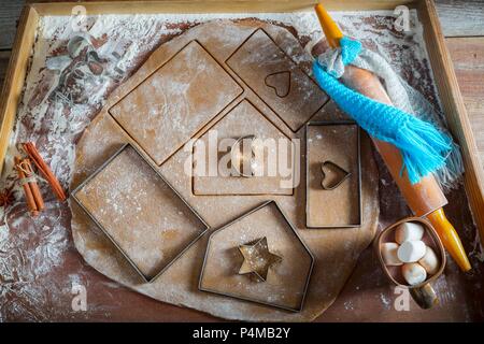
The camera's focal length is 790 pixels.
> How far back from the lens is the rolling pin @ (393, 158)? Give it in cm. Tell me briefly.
The rolling pin @ (393, 158) lies at roughly 103.0cm from the camera.
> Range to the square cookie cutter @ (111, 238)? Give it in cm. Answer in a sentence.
The photo places the square cookie cutter @ (111, 238) at a depth of 105.6cm.
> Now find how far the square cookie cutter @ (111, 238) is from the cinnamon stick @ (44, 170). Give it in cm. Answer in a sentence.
Measured point to point, the cinnamon stick @ (44, 170) and the square cookie cutter @ (111, 238) are 13.1cm apart.
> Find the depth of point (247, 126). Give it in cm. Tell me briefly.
Point (247, 126) lies at roughly 107.9cm from the camera.
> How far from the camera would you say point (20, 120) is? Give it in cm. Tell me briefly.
From the viewpoint of this photo, point (20, 120) is 111.0cm away.
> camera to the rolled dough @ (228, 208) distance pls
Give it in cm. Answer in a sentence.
The camera sees the rolled dough @ (228, 208) at a depth of 106.1cm.
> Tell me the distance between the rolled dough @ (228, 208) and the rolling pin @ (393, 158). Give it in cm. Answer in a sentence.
As the crow flies, the rolled dough @ (228, 208) to the rolling pin @ (393, 158) is 22.7cm.
